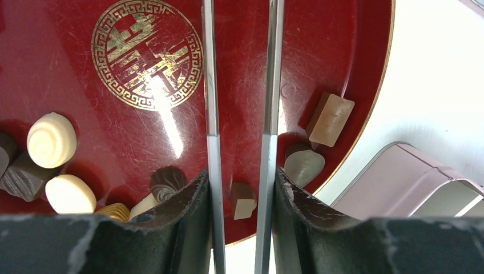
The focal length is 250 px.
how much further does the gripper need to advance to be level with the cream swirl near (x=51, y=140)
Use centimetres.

2.1

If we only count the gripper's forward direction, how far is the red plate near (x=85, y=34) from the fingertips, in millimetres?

64

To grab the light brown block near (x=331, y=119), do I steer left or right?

right

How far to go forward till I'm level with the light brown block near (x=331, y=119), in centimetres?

4.0

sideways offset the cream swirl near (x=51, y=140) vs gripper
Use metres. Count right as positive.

-0.125

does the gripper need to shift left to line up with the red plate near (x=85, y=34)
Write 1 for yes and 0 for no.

1

